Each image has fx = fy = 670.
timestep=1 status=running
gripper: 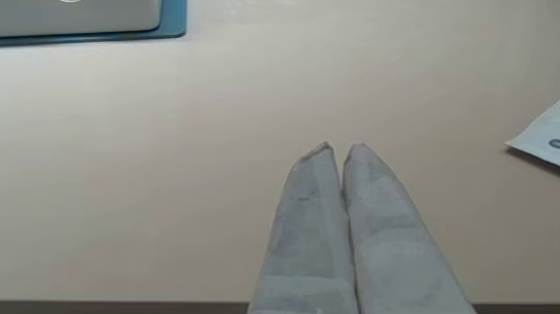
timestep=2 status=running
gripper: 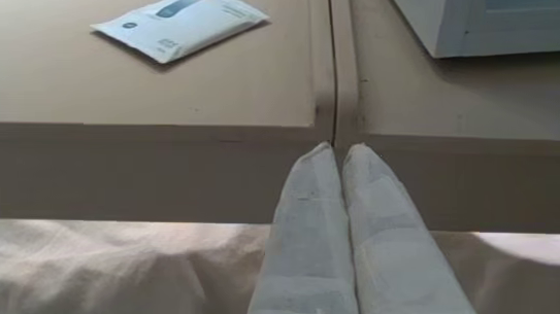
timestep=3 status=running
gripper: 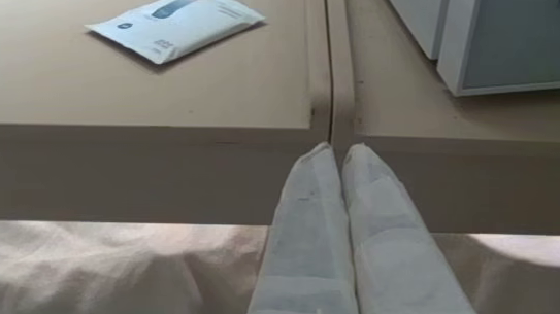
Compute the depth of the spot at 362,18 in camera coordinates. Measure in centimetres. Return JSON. {"result_cm": 61.0}
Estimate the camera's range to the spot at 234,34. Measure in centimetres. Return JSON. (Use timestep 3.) {"result_cm": 57.9}
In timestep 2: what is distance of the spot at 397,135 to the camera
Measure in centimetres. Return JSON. {"result_cm": 47.6}
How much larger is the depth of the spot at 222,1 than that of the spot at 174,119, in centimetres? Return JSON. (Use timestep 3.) {"result_cm": 13.6}
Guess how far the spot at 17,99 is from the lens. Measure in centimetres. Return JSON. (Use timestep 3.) {"result_cm": 49.5}
